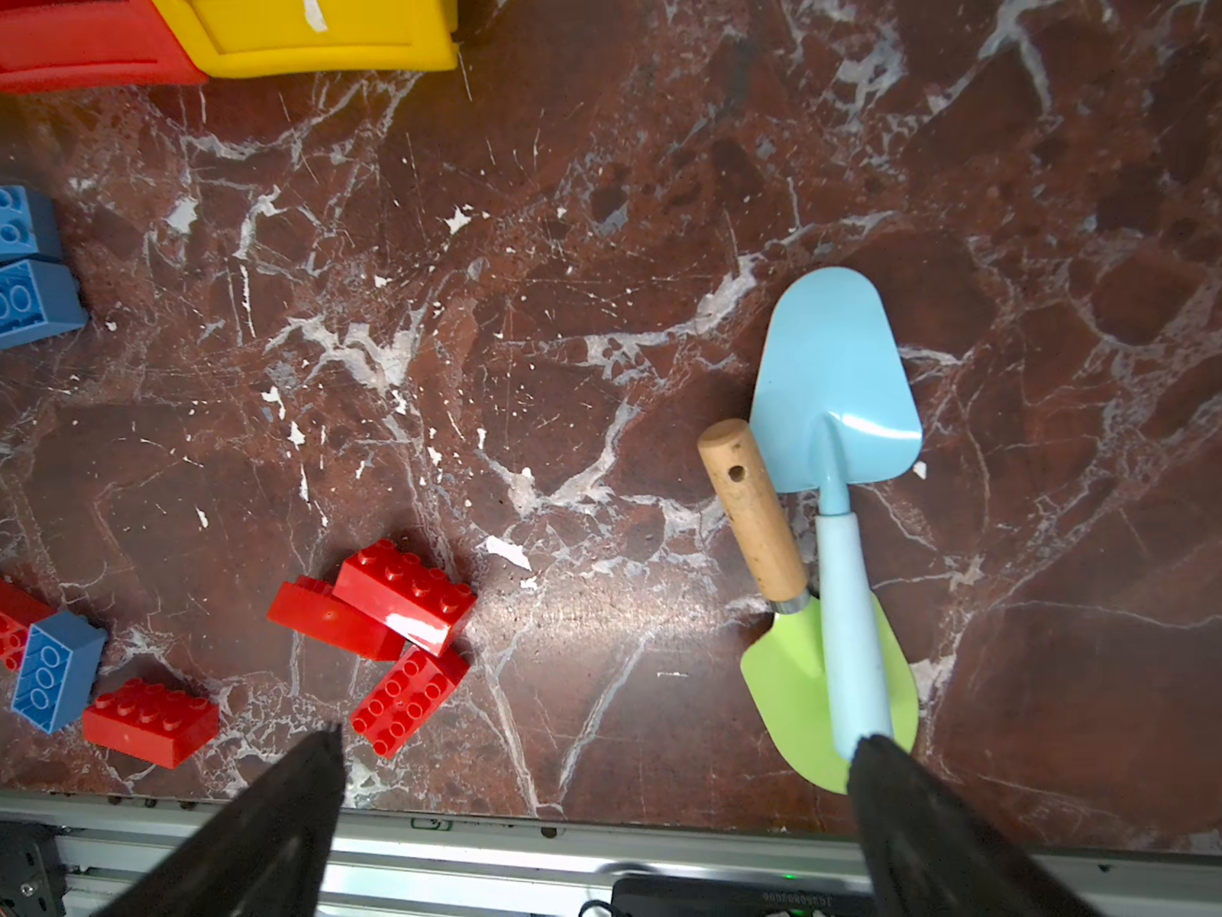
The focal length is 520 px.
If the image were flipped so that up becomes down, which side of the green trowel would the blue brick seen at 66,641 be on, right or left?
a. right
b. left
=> b. left
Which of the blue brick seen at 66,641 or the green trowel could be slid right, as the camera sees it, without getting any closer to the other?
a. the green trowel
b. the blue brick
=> a. the green trowel
